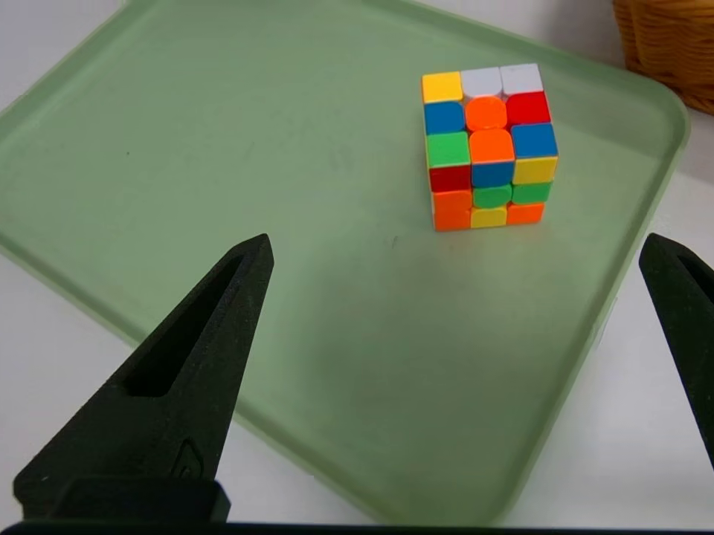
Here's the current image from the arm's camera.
To centre the tray at (219, 127) in the shot, which way should the camera pan, right or left?
left
Which way should the tray at (219, 127) be pushed to move it toward the nearest side edge of the photo, right or left?
left
